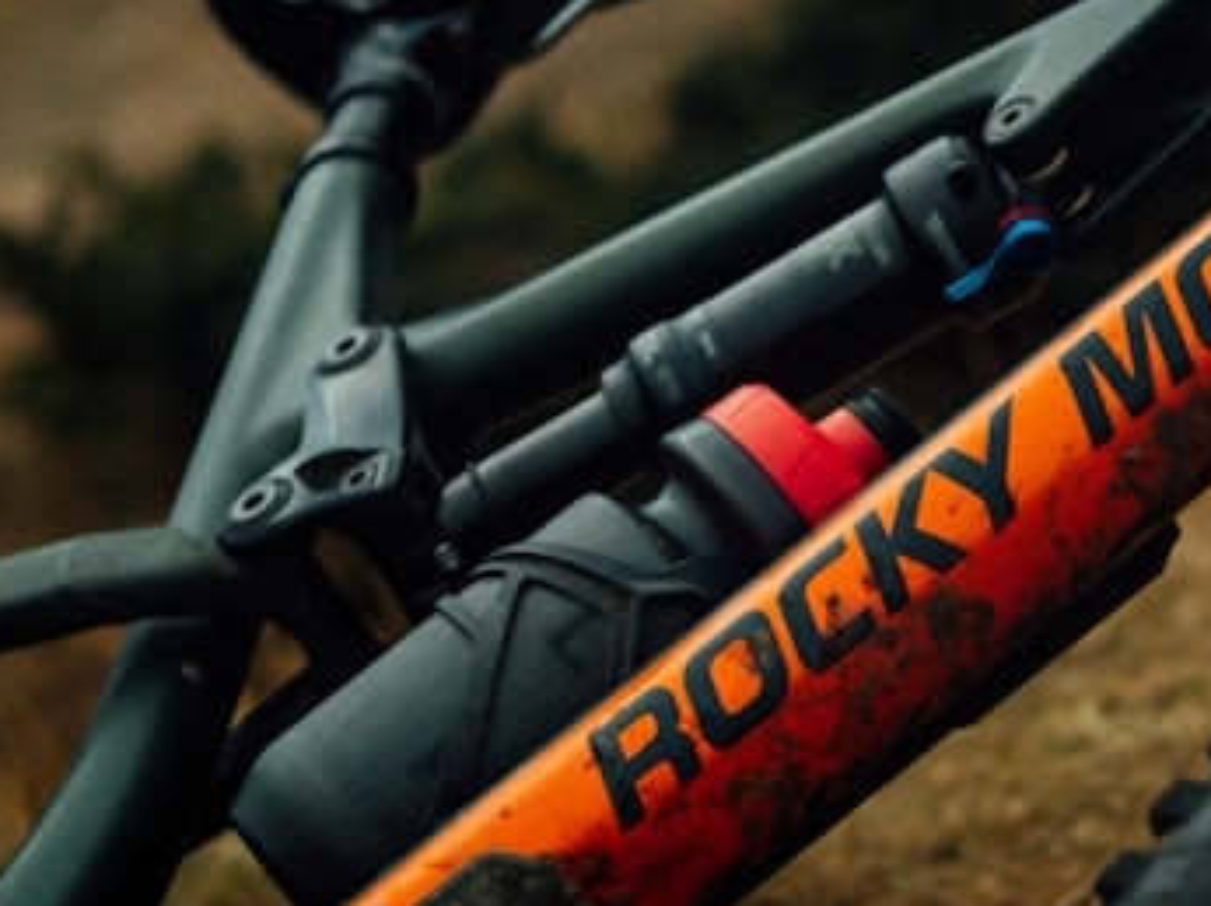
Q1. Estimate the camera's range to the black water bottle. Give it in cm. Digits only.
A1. 86.9

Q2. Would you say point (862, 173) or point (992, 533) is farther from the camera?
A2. point (862, 173)

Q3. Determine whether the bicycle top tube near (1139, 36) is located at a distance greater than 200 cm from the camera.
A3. No.

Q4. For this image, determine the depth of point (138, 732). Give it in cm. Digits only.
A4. 96.8

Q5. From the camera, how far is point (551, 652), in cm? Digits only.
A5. 86.6

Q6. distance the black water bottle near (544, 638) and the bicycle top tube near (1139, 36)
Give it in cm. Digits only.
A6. 30.7

